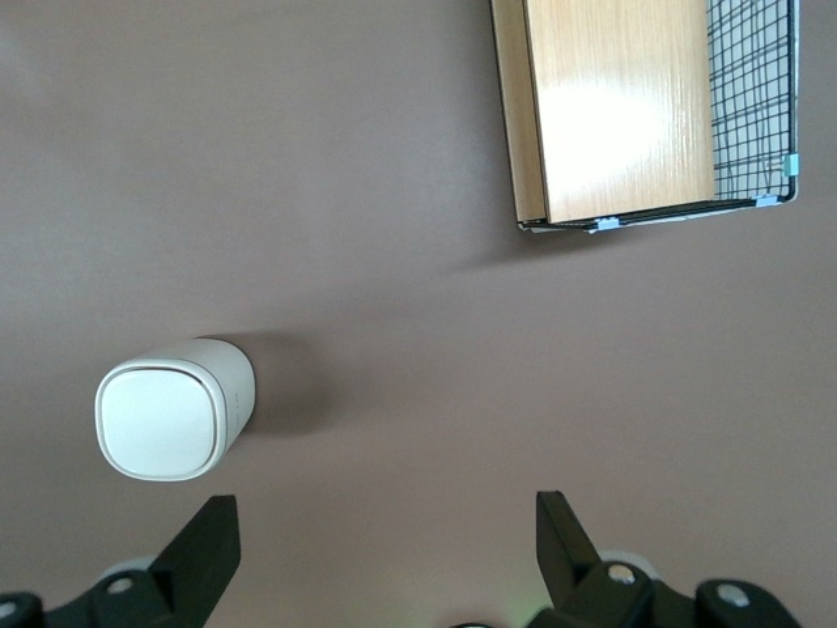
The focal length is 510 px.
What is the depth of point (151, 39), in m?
0.57
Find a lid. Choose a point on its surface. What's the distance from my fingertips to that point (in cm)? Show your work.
Where the fingertips would meet: pixel (392, 488), depth: about 15.5 cm
Lid: pixel (158, 421), depth: about 50.9 cm
Ahead = object depth - fingertip depth = 50.9 - 15.5 = 35.4 cm
Right of the fingertips: about -26.0 cm
Down from the fingertips: about 5.5 cm
Distance = sqrt(ahead^2 + right^2 + down^2) = sqrt(35.4^2 + (-26.0)^2 + 5.5^2) = 44.3 cm
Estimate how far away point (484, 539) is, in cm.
68.9
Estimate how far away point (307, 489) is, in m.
0.67
